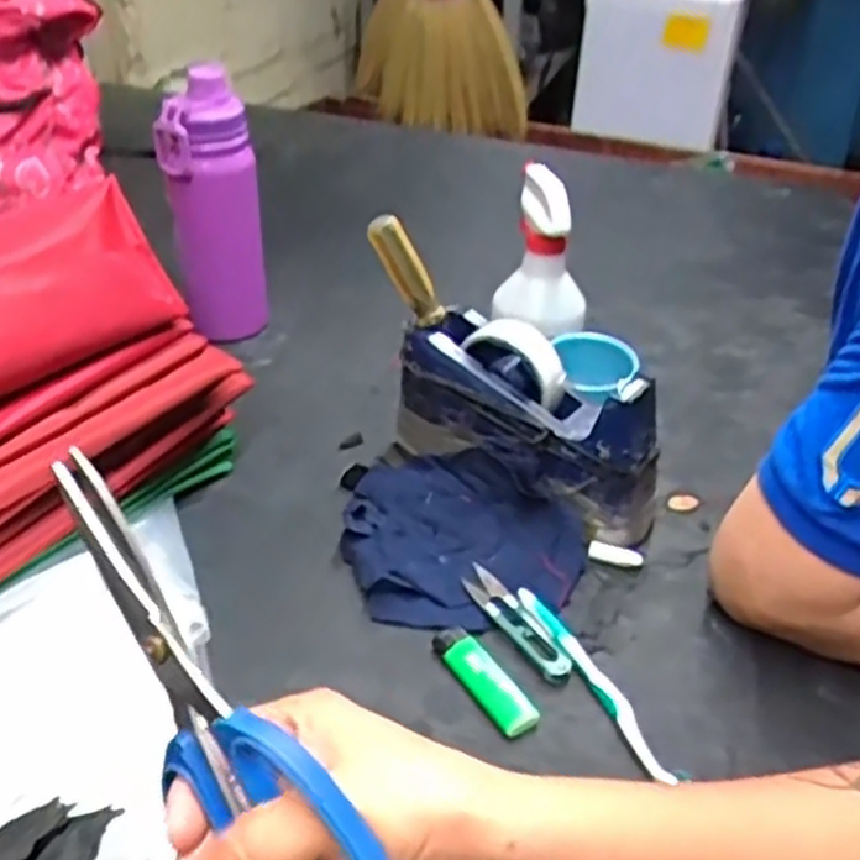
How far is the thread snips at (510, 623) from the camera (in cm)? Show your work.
Endpoints: (472, 565), (571, 672)
Physical span ~ 9.2 cm
Span in pixels = sqrt((571 - 472)**2 + (672 - 565)**2) = 146 px
Focal length ~ 920 px
Depth = focal length * physical span / span in pixels = 920 * 9.2 / 146 = 58.0 cm
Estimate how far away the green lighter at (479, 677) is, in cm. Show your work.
Endpoints: (443, 631), (528, 731)
Physical span ~ 7.8 cm
Span in pixels = sqrt((528 - 443)**2 + (731 - 631)**2) = 131 px
Depth = focal length * physical span / span in pixels = 920 * 7.8 / 131 = 54.8 cm
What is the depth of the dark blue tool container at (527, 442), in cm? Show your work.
Endpoints: (401, 372), (657, 472)
Physical span ~ 20.1 cm
Span in pixels = sqrt((657 - 401)**2 + (472 - 372)**2) = 275 px
Depth = focal length * physical span / span in pixels = 920 * 20.1 / 275 = 67.2 cm
